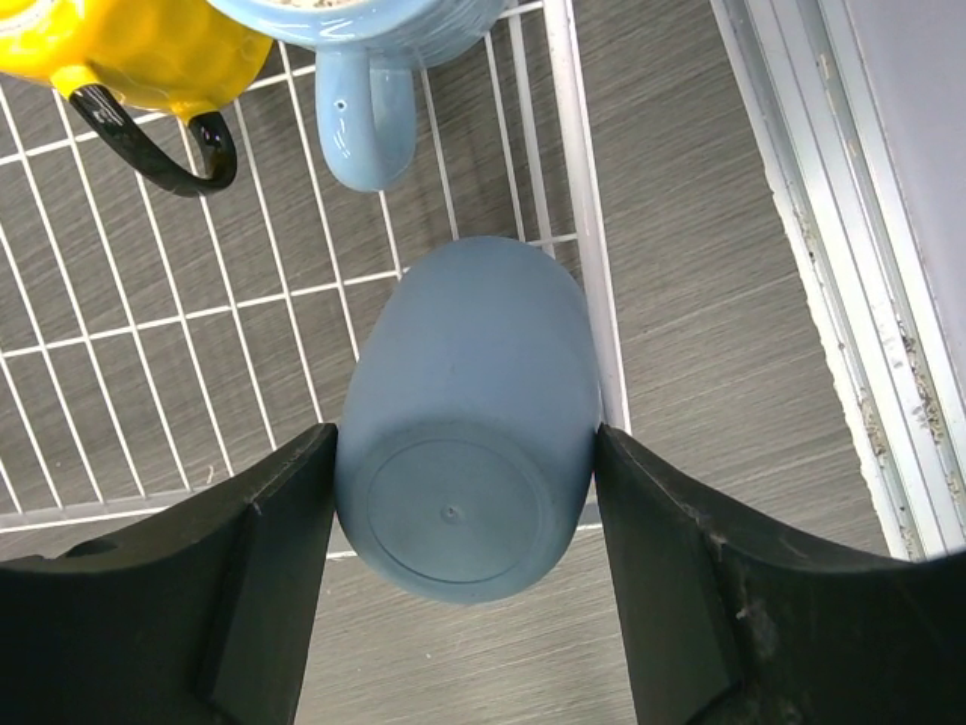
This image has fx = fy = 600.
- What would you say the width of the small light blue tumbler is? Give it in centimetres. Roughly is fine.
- Just about 6 cm.
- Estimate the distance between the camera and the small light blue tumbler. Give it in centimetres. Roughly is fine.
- I'd estimate 12 cm.
